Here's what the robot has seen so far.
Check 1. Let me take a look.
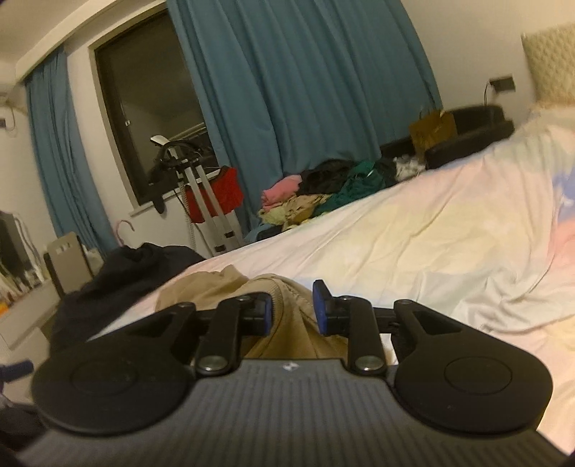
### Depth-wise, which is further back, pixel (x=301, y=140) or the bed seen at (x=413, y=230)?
pixel (x=301, y=140)

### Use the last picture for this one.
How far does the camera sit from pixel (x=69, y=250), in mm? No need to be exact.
1052 mm

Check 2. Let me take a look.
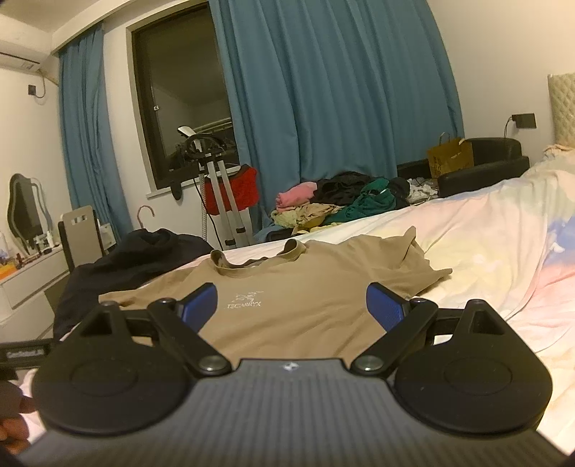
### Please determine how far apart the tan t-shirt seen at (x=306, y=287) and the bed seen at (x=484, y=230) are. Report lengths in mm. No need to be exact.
410 mm

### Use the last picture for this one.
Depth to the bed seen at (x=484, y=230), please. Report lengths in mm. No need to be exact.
475 mm

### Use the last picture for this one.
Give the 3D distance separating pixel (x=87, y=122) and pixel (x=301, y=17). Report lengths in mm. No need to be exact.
1689 mm

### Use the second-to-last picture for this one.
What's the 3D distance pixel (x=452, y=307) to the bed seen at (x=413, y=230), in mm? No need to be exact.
224 mm

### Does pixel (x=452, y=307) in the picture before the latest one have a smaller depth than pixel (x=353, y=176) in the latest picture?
yes

